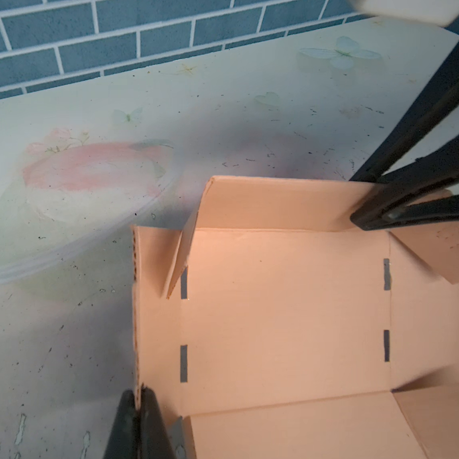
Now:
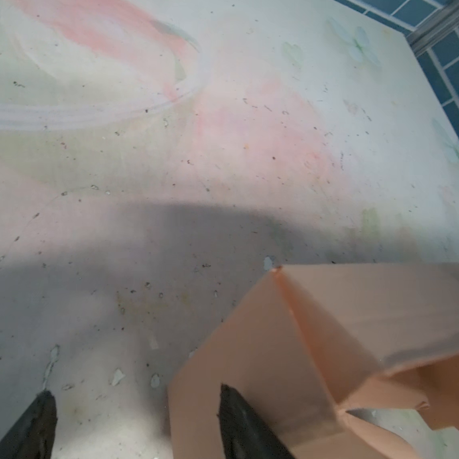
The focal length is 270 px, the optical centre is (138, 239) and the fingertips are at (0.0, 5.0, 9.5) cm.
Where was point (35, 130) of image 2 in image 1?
[55, 264]
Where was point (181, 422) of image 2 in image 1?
out of view
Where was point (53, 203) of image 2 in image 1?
[73, 314]
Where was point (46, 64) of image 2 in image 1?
[58, 215]
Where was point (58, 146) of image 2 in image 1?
[72, 269]
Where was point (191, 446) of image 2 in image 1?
out of view
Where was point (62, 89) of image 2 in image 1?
[71, 227]
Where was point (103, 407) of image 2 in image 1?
out of view
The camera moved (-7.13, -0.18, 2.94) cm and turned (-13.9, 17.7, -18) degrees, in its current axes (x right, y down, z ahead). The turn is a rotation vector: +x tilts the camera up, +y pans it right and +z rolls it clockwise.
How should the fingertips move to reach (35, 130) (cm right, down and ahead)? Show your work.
Match in image 1: (55, 264)
Lens distortion: small
With the camera's turn undone = (55, 264) rotated by (13.9, -17.7, 18) degrees = (-45, 150)
Disparity in x = -45 - 35 = -80 px
Pixels from centre = -45 - 138 = -183 px
Depth = (focal length × move right - pixels from centre × move ahead) / disparity = (270 × (-7.13) - (-183) × 2.94) / (-80) = (-1925.1 - (-538.02)) / (-80) = -1387.08 / (-80) = 17.3 cm
Right of the camera ≈ -6.6 cm
Down from the camera ≈ -6.6 cm
From the fingertips = (right, down, depth) - fingertips = (-6.6, -6.6, 17.3) - (0.0, 5.0, 9.5) = (-6.6, -11.6, 7.8) cm
Would closing now pinch that exact spot? no
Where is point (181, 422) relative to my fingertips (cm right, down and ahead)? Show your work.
Match in image 1: out of view, so can't triangulate
Depth by eye ≈ 13.7 cm
Right of the camera ≈ 2.2 cm
Down from the camera ≈ 8.6 cm
From the fingertips = (right, down, depth) - fingertips = (2.2, 8.6, 13.7) - (0.0, 5.0, 9.5) = (2.2, 3.6, 4.2) cm
Would closing now pinch that exact spot? no
